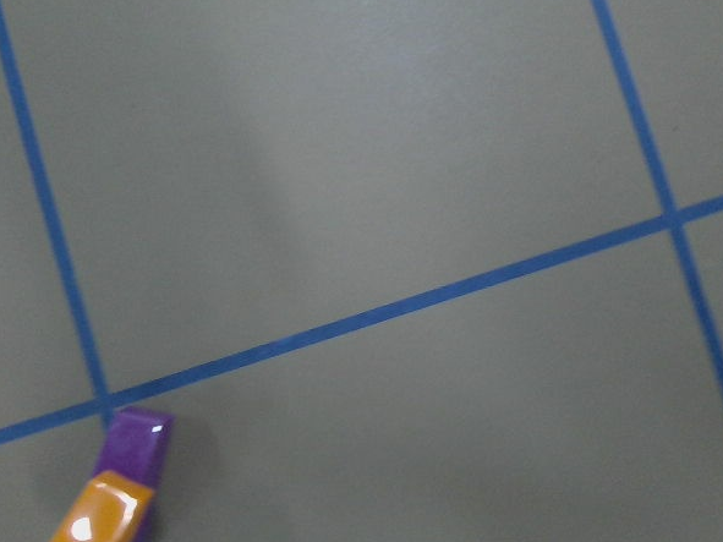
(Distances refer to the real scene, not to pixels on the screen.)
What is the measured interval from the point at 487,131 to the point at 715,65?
0.16 metres

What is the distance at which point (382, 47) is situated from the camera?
383mm

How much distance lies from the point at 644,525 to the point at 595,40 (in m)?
0.32

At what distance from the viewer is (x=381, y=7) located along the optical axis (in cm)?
38.4

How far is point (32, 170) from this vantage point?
380 millimetres

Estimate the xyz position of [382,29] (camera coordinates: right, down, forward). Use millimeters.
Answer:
(14, -164, 384)

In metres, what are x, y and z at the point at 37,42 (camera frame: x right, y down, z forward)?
(-0.220, -0.156, 0.385)

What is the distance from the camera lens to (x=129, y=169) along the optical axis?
38.0cm

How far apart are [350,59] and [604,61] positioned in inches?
6.80

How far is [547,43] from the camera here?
38.2 centimetres

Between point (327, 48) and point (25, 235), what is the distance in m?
0.24

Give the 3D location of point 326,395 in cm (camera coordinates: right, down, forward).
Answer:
(-2.3, 8.2, 37.1)

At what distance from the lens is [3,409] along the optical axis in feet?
1.22

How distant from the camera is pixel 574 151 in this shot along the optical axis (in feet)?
1.24

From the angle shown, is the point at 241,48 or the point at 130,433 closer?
the point at 130,433

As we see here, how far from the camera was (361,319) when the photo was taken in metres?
0.37

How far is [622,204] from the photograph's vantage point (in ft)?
1.23

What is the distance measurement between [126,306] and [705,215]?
390mm

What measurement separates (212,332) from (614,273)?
269 mm
